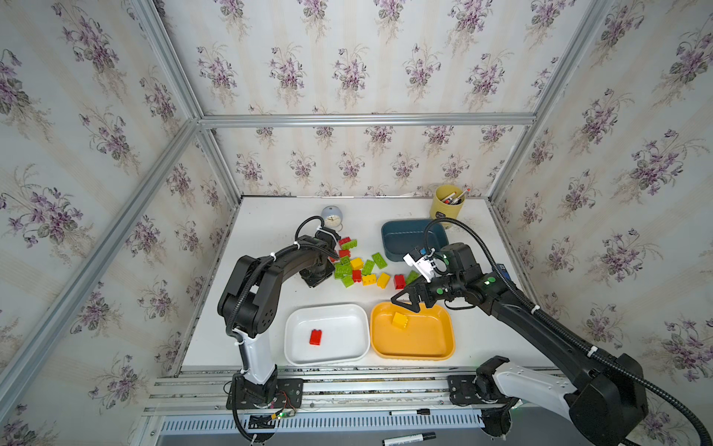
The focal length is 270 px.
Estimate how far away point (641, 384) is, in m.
0.41
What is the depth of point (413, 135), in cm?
108.6
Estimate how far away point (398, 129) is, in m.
1.07
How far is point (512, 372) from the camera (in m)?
0.61
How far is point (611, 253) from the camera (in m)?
0.73
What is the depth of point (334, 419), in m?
0.71
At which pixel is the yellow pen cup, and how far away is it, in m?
(448, 200), 1.098 m
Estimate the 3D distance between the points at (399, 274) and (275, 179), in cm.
68.9
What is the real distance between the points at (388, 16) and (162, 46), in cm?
65.7
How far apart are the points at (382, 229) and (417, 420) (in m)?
0.60
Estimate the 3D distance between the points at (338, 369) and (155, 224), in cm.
68.0
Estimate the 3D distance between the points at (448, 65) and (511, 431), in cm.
107.6
